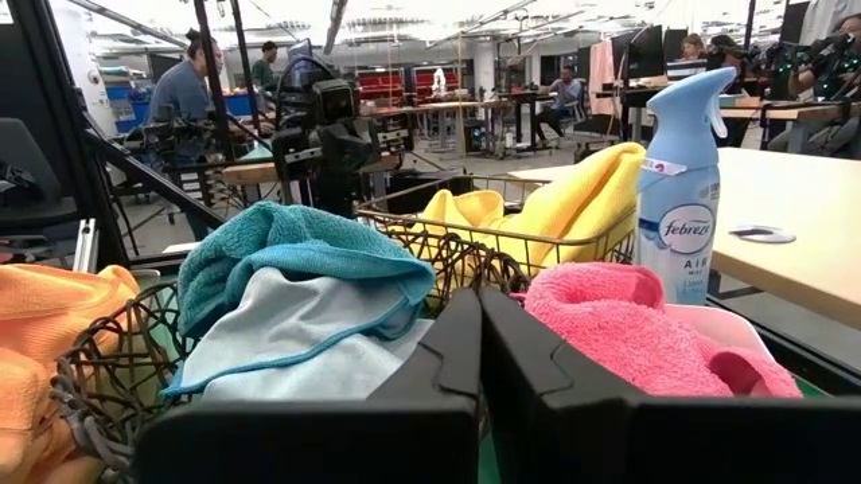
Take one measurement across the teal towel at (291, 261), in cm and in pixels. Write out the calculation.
True size ≈ 17.5 cm
Opposite edges: (180, 277), (398, 246)
Size in pixels = √((398 - 180)² + (277 - 246)²) = 220 px
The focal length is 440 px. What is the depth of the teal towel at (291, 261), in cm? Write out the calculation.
Distance = focal length · true size / size in pixels = 440 · 17.5 / 220 = 35.0 cm
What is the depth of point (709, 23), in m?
4.800
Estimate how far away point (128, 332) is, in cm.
32.2
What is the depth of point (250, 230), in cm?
33.4
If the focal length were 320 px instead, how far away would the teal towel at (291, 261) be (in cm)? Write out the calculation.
Distance = focal length · true size / size in pixels = 320 · 17.5 / 220 = 25.5 cm
